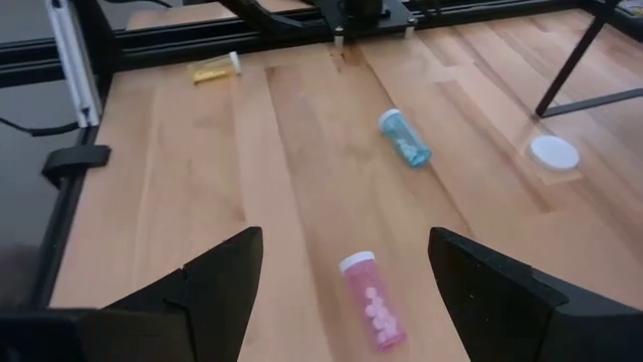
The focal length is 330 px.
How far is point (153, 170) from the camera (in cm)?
32.2
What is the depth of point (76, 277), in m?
0.25
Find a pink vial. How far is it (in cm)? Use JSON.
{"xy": [372, 301], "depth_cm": 23.2}
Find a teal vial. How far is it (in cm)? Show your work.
Position in the image: (404, 138)
Edge pixels: (383, 113), (425, 164)
Span in the image = √((425 - 383)² + (164 - 113)²) = 66 px
Actual span ≈ 6.8 cm
Distance = focal length · actual span / span in the image = 330 · 6.8 / 66 = 34.0 cm
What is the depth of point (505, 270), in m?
0.07
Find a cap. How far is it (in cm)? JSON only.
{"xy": [553, 152], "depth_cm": 32.4}
